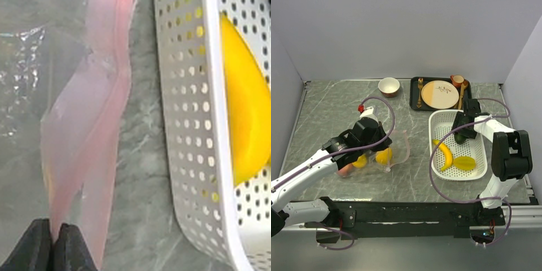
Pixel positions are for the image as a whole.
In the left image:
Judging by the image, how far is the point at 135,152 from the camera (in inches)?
15.86

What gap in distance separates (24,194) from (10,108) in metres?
0.057

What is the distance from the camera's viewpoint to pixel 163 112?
0.401 m

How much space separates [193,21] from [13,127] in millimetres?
131

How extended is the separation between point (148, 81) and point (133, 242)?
4.68 inches

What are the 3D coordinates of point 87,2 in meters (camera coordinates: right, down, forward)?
(-0.033, -0.088, 0.369)

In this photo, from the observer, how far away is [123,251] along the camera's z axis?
0.394 metres

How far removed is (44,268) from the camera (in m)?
0.106

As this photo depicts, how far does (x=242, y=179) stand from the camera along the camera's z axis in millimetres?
427

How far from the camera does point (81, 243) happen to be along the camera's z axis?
0.124 m

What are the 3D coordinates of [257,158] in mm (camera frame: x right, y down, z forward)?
(91, 18, 423)

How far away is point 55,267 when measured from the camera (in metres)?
0.109

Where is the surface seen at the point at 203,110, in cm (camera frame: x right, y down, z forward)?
(4.1, -1.5, 34.6)

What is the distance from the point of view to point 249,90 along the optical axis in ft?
1.348

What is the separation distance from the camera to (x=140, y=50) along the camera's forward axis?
407mm
